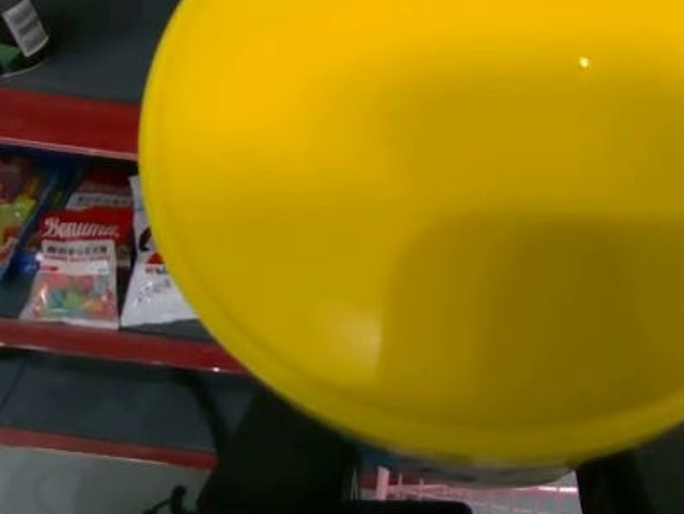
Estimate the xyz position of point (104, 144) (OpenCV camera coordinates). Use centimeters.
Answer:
(-16.6, -8.0, 42.5)

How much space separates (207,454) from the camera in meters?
1.072

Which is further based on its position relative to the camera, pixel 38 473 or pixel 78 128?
pixel 38 473

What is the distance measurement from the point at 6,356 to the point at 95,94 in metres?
0.964

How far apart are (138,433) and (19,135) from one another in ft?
2.609

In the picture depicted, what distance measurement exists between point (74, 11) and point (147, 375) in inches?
32.07

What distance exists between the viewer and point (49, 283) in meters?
0.794

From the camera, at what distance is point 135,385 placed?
1142 mm

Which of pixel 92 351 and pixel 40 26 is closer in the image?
pixel 40 26

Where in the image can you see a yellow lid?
[493,188]

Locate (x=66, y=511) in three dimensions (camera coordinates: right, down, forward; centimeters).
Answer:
(-50.8, 47.7, 112.4)

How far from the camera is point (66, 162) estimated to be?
894 millimetres

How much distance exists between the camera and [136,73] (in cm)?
42.7

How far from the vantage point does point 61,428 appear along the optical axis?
1118 mm

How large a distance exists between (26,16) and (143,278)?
1.374ft

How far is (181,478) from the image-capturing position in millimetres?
1128

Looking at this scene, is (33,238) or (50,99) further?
(33,238)

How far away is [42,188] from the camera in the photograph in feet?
2.825
